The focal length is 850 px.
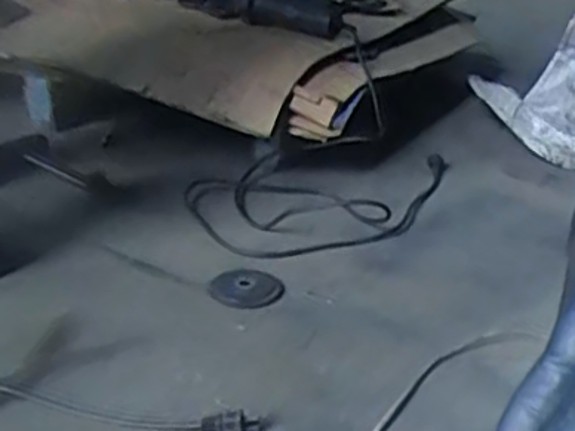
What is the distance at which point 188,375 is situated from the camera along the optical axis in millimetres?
964

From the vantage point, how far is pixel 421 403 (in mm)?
936

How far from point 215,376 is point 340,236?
1.294ft

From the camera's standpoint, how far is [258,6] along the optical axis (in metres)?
1.70

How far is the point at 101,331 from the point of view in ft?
3.56

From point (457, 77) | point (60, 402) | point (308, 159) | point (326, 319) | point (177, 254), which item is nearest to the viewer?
point (60, 402)

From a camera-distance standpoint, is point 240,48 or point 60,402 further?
point 240,48

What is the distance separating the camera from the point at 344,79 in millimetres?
1466

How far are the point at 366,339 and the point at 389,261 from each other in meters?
0.23

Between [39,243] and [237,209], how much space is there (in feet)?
1.03

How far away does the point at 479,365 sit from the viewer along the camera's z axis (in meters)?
1.01

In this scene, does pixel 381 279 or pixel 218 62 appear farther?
pixel 218 62

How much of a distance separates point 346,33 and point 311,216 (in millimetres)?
456

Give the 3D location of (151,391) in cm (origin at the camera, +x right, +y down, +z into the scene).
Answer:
(-14.9, 19.4, 94.2)

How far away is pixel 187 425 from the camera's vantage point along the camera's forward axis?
2.912 ft

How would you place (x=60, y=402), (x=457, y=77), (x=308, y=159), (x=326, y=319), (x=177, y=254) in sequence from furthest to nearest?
(x=457, y=77) > (x=308, y=159) > (x=177, y=254) > (x=326, y=319) > (x=60, y=402)

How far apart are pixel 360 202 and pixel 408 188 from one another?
13.0 centimetres

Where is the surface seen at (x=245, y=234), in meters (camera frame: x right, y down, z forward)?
(-0.064, 0.030, 1.305)

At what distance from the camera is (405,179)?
58.17 inches

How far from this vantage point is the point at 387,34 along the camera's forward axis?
1.89 metres

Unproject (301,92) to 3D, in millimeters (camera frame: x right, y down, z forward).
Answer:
(24, -208, 1437)

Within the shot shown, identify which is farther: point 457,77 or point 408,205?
point 457,77

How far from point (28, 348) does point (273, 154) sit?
2.124 ft
